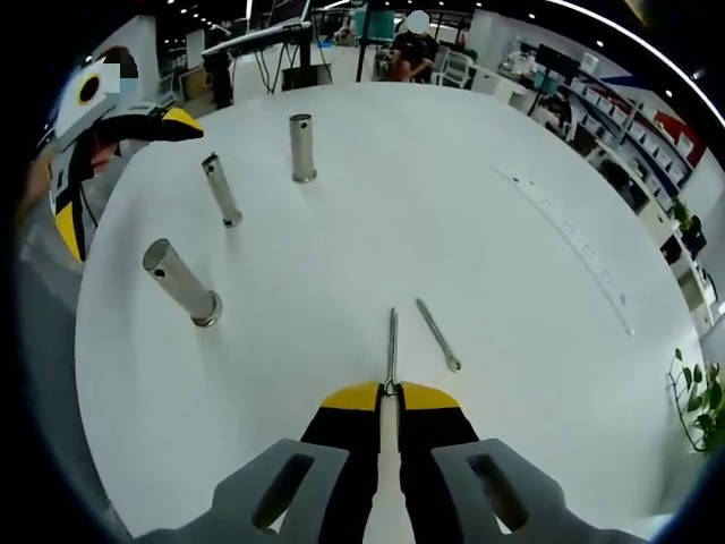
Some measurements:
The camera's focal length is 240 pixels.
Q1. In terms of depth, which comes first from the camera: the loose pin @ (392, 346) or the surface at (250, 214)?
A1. That would be the loose pin @ (392, 346).

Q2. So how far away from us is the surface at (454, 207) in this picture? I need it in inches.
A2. It's roughly 8.4in from the lens.

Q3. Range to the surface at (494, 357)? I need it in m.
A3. The surface at (494, 357) sits about 0.140m away.

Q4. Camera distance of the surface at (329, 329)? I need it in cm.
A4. Its depth is about 13.9cm.

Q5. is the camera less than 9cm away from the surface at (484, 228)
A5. No

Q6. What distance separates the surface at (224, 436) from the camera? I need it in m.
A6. 0.094m from the camera.

